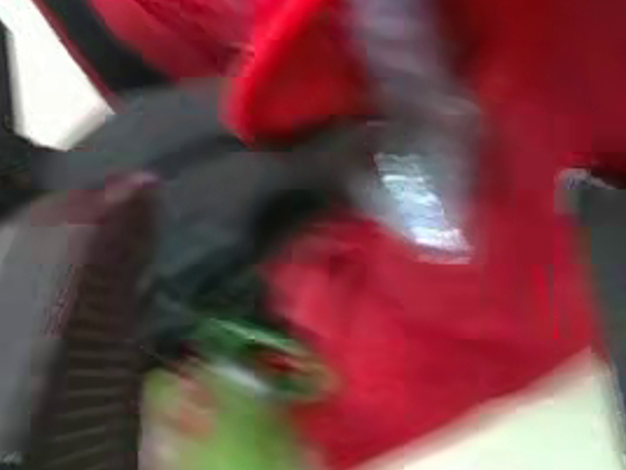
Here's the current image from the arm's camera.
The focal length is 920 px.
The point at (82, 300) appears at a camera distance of 3 in.
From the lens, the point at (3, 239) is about 3 in away.
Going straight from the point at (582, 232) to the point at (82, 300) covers 2 in.
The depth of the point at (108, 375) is 3 in.
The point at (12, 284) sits 3 in from the camera.
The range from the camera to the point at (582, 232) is 4 in.
